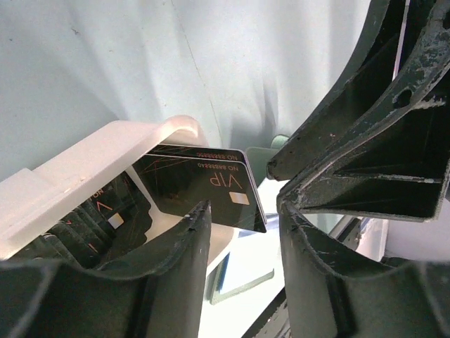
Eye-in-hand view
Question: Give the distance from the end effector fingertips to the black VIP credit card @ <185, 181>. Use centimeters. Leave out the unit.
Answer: 4.7

